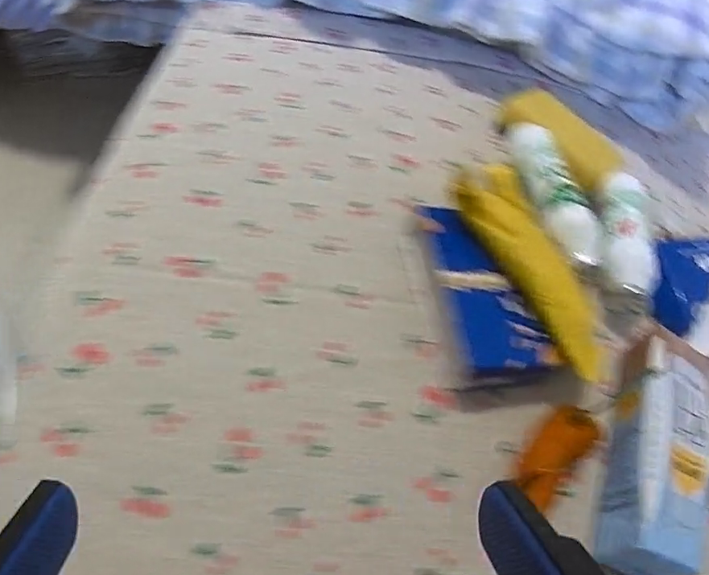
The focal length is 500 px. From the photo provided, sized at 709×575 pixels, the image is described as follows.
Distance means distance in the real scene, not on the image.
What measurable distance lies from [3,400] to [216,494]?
4.02 inches

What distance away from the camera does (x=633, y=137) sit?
42.2 centimetres

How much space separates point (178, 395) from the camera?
186mm

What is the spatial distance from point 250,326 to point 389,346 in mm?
63

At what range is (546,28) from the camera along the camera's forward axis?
1.123 feet

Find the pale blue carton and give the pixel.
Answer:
(656, 471)

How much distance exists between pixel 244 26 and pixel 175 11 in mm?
149

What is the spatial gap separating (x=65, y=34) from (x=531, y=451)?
3.117ft

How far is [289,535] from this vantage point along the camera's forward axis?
0.164 metres

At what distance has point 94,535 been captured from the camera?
0.145 metres

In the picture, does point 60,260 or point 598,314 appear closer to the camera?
point 60,260

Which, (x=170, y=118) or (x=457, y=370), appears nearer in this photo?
(x=457, y=370)

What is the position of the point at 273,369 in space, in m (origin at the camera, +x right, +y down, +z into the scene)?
(-0.034, 0.034, 0.203)

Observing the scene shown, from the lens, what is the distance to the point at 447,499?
186mm

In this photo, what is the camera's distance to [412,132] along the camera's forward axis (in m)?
0.324

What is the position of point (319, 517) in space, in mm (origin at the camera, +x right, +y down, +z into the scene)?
(-11, 86, 171)

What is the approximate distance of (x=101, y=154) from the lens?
26.98 inches

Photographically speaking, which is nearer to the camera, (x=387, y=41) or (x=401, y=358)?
(x=401, y=358)
